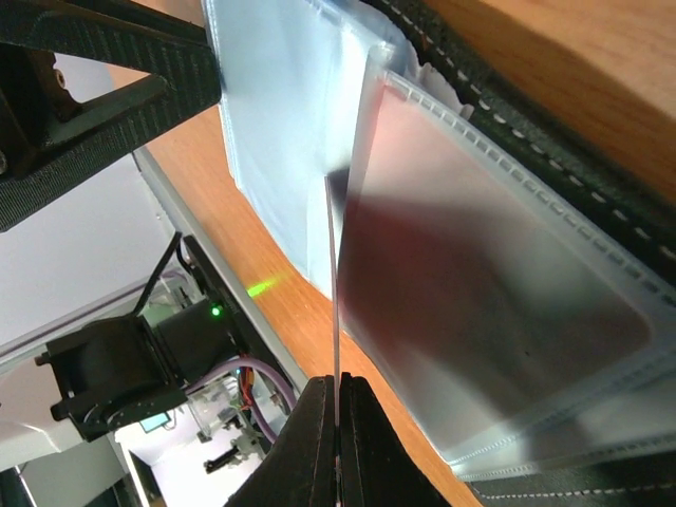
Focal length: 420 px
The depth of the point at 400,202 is 7.9 cm.
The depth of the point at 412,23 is 6.3 cm.
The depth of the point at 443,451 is 11.4 cm.
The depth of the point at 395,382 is 12.1 cm.
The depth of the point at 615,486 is 6.9 cm.
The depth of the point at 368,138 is 7.8 cm.
